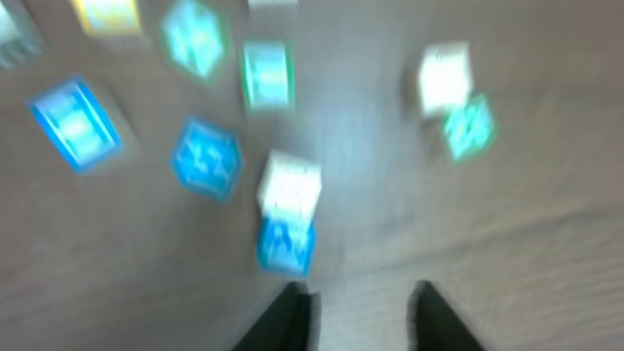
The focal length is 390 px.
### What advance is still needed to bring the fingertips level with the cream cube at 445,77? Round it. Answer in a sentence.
The approach depth from the fingertips to the cream cube at 445,77 is about 20 cm.

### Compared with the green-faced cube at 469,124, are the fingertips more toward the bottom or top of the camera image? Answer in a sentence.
The fingertips are closer to the bottom edge than the green-faced cube at 469,124.

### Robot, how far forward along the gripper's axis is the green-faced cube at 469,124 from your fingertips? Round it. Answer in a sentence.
Depth-wise, along the approach, the green-faced cube at 469,124 lies in front of the fingers by 18 cm.

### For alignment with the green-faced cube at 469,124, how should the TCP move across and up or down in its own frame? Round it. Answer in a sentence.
Aligning the claw with the green-faced cube at 469,124 in the gripper's frame takes 8 cm to the right and 2 cm down.

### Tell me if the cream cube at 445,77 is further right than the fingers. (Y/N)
Y

